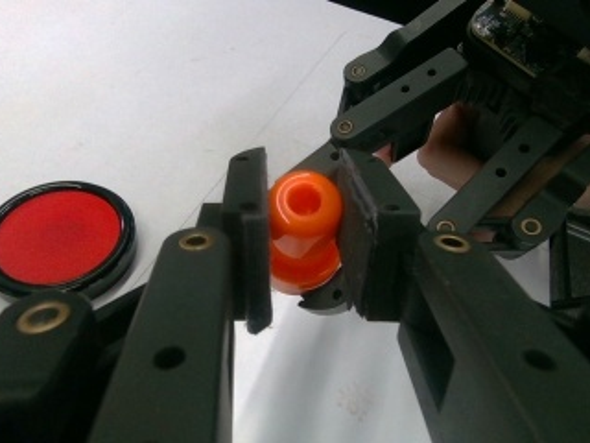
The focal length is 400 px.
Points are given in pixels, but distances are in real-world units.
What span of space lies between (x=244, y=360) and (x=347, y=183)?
0.362 feet

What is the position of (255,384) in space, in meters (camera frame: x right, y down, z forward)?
(-0.017, 0.069, 0.169)

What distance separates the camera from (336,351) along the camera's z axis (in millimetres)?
186

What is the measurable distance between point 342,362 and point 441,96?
0.119 m

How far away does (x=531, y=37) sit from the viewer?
0.126 metres

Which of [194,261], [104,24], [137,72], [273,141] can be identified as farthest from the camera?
[104,24]

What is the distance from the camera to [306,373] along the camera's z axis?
0.579 ft

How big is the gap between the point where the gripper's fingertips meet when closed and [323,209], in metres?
0.013

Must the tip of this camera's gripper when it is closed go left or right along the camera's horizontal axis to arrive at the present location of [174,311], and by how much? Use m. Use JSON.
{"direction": "left", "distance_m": 0.017}

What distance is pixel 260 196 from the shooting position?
82mm

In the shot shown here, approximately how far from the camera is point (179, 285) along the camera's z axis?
62 mm

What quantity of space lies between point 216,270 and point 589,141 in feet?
0.399

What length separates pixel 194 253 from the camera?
6.9cm

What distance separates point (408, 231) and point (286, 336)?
0.121m

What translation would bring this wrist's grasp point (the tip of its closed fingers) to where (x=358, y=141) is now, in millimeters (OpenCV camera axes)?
(22, -22, 26)

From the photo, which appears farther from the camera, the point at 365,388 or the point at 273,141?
the point at 273,141

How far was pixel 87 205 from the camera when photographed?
19.6cm

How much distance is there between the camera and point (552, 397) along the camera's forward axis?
4.6cm

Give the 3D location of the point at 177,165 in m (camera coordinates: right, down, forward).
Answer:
(-0.072, -0.034, 0.242)

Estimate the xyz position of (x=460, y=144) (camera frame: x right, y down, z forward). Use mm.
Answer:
(70, -33, 174)

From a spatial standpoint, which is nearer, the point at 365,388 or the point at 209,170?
the point at 365,388

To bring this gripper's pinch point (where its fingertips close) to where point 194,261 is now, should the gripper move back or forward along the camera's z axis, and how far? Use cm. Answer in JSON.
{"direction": "back", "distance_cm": 4.0}

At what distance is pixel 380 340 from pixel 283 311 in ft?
0.160

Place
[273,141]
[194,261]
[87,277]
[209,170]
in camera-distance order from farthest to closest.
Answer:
[273,141], [209,170], [87,277], [194,261]

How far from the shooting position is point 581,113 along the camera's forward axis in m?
0.117

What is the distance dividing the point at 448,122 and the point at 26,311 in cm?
16.6
